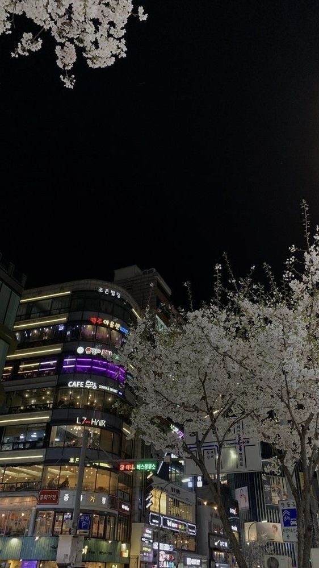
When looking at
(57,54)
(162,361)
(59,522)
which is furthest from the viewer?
(59,522)

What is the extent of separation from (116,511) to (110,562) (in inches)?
142

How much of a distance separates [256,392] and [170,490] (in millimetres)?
42856

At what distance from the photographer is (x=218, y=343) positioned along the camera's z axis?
11633 millimetres

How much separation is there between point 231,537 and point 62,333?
110 ft

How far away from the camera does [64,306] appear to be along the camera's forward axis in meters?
42.6

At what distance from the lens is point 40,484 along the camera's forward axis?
33062 millimetres

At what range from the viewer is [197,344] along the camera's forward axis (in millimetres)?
11938

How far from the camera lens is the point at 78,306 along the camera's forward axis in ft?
136

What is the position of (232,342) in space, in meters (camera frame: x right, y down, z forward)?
(2.25, 1.80, 12.58)

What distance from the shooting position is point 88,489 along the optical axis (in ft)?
110

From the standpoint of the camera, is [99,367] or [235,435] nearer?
[235,435]

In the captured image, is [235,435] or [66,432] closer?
[235,435]

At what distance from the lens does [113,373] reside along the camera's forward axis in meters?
38.7

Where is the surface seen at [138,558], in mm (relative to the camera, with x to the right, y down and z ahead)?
(-1895, 24356, 36281)

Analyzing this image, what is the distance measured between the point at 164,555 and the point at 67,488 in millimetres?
17952

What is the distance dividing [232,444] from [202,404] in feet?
6.17

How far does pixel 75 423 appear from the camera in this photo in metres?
35.3

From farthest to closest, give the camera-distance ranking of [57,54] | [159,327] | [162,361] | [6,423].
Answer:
[159,327], [6,423], [162,361], [57,54]

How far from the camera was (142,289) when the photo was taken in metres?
63.0

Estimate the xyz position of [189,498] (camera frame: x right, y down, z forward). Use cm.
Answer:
(416, 2942, 5588)

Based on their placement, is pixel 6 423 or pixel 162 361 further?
pixel 6 423

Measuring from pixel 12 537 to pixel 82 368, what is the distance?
1396 centimetres
